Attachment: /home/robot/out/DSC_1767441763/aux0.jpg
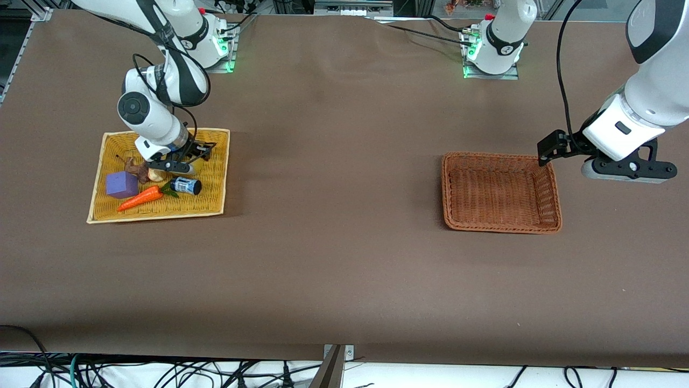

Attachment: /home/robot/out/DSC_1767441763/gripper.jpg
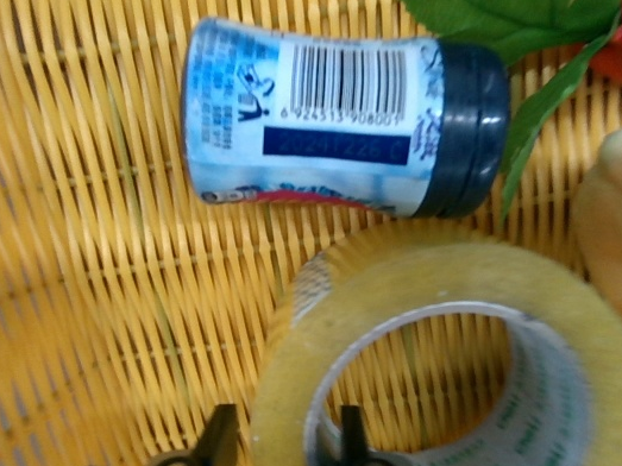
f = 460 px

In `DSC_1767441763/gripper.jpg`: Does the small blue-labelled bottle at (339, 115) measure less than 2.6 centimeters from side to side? No.
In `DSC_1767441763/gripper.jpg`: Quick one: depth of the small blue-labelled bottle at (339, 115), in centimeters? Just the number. 10.7
